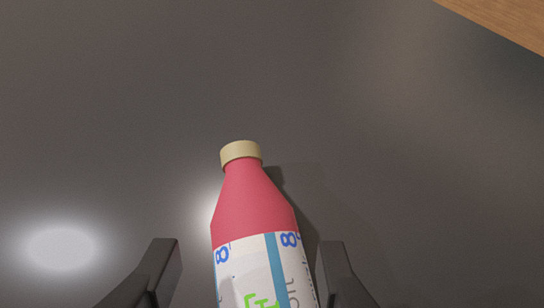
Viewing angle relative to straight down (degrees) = 29
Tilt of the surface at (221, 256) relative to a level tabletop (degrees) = 39
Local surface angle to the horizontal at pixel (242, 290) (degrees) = 14
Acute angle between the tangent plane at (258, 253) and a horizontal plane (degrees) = 10
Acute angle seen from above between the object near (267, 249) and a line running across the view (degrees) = 78
